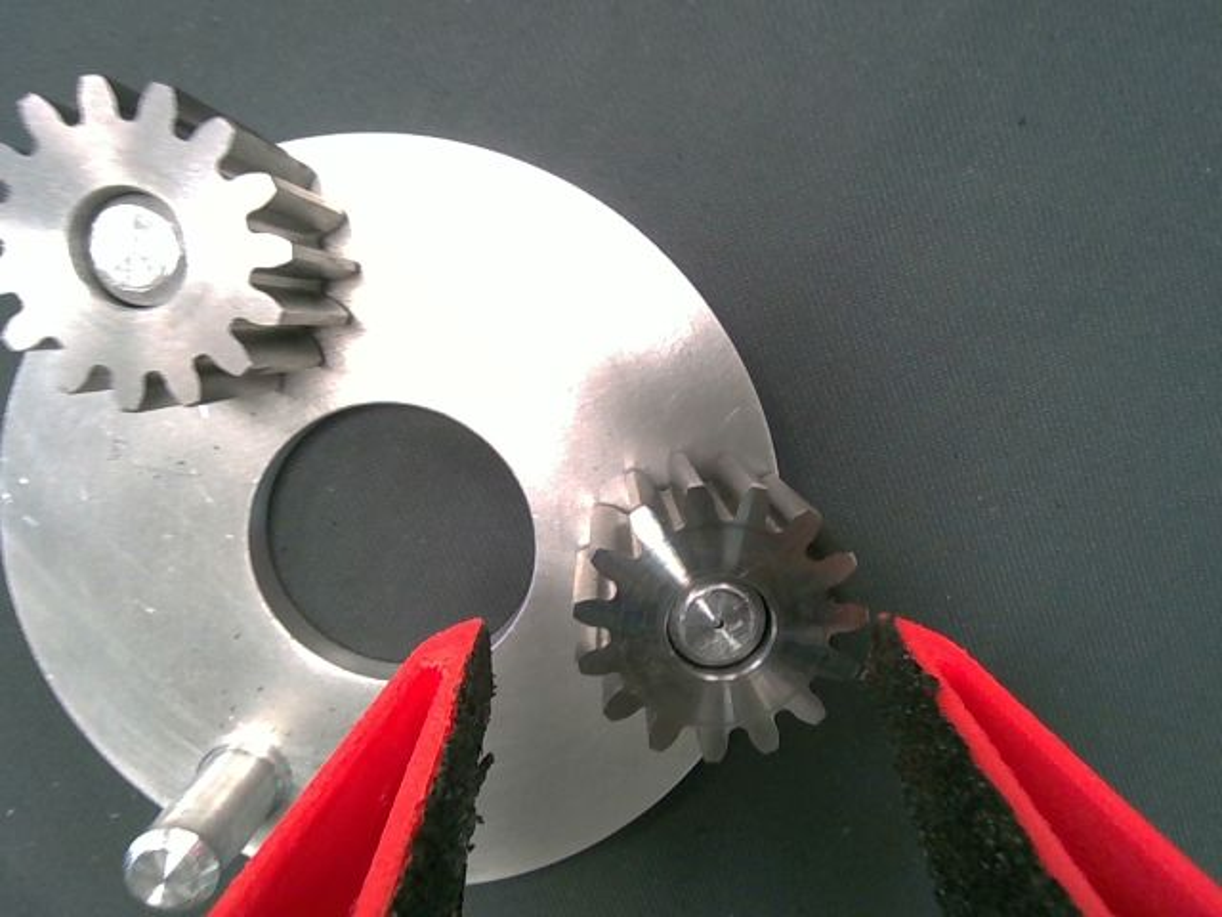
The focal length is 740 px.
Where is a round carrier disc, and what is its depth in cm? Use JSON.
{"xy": [516, 314], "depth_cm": 12.1}
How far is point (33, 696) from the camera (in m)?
0.137
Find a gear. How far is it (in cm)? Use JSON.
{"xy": [163, 256], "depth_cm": 9.4}
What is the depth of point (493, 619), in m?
0.137
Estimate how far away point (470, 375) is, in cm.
12.3
